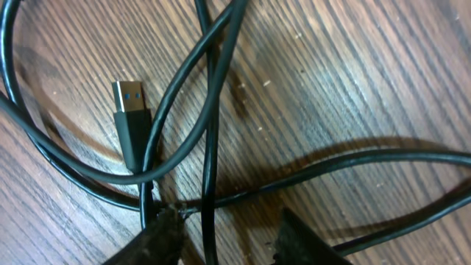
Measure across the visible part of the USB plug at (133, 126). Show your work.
True size ≈ 3.8 cm
Endpoints: (126, 81), (141, 167)
Size in pixels = √((141 − 126)² + (167 − 81)²) = 87 px
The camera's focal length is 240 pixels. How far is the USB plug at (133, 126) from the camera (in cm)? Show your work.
Depth = focal length × true size / size in pixels = 240 × 3.8 / 87 = 10.5 cm
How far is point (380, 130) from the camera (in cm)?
9.8
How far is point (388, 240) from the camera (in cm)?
10.2
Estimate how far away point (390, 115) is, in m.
0.097
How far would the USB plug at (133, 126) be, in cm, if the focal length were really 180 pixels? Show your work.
Depth = focal length × true size / size in pixels = 180 × 3.8 / 87 = 7.9 cm
